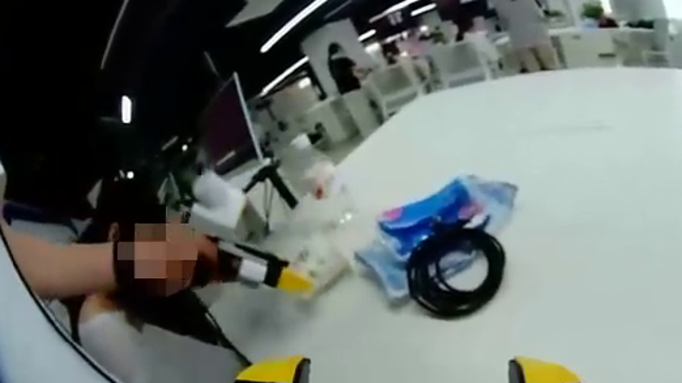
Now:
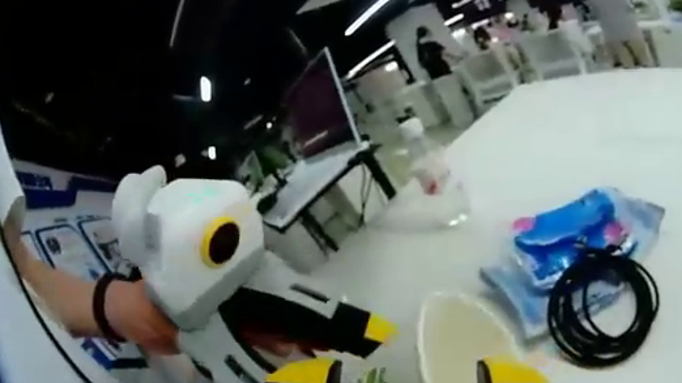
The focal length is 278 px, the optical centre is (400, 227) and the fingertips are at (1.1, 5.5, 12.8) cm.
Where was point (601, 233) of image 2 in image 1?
[455, 212]
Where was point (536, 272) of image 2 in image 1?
[399, 250]
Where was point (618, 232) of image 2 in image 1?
[468, 208]
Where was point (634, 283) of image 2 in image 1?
[486, 249]
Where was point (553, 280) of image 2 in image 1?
[411, 254]
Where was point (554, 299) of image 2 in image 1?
[412, 269]
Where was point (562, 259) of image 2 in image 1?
[422, 237]
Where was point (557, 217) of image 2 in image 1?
[421, 204]
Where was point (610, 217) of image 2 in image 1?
[464, 198]
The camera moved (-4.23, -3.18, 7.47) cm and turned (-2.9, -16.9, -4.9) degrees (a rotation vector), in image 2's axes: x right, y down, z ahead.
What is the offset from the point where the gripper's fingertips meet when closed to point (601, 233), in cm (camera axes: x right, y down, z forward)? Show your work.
Match in image 1: (455, 212)
Lens distortion: too large to triangulate
Depth by eye ≈ 24.1 cm
Right of the camera ≈ 21.5 cm
Down from the camera ≈ 0.6 cm
From the fingertips = (right, down, depth) − fingertips = (21.5, 0.6, 24.1) − (1.1, 5.5, 12.8) = (20.4, -4.9, 11.3) cm
Would closing now pinch that exact spot? no
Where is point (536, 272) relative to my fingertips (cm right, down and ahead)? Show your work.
Match in image 1: (399, 250)
Lens distortion: too large to triangulate
Depth by eye ≈ 25.8 cm
Right of the camera ≈ 13.9 cm
Down from the camera ≈ 4.6 cm
From the fingertips = (right, down, depth) − fingertips = (13.9, 4.6, 25.8) − (1.1, 5.5, 12.8) = (12.8, -0.9, 13.0) cm
Would closing now pinch that exact spot? no
